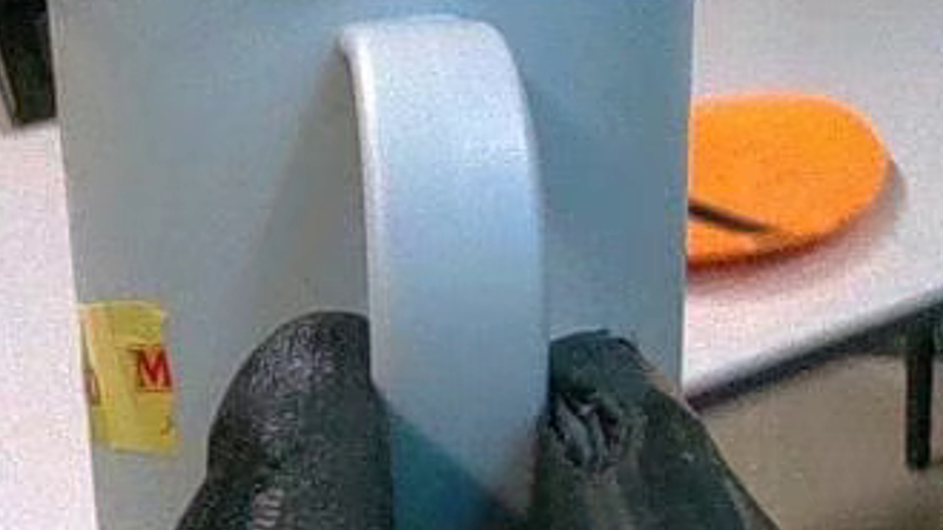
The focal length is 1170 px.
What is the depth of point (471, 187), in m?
0.08
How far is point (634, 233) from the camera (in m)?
0.12
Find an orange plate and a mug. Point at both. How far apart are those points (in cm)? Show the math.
Orange plate: pixel (792, 164), depth ≈ 56.1 cm
Mug: pixel (391, 107), depth ≈ 8.6 cm
Difference in the image plane ≈ 21.4 cm
Depth difference = 56.1 - 8.6 = 47.5 cm
Total distance = √(difference in the image plane² + depth difference²) = √(21.4² + 47.5²) = 52.1 cm
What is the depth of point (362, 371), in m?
0.09
